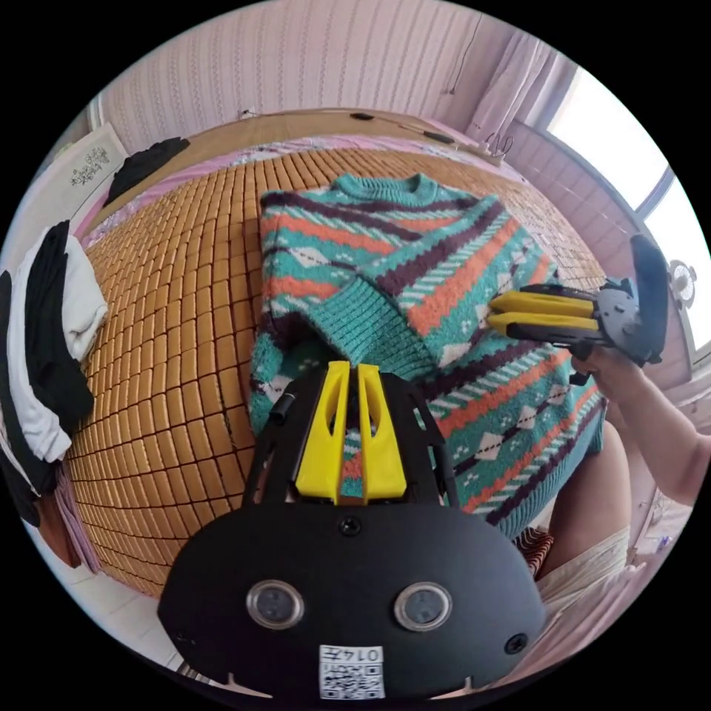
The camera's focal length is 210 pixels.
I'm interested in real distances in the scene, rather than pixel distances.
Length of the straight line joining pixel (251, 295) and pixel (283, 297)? About 4.0 inches.
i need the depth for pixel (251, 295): Roughly 13.2 inches from the viewpoint.
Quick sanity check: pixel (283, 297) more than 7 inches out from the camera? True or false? true
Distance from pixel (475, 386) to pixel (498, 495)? Estimated: 7.8 inches.
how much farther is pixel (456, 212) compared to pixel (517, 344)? Around 4.5 inches deeper.
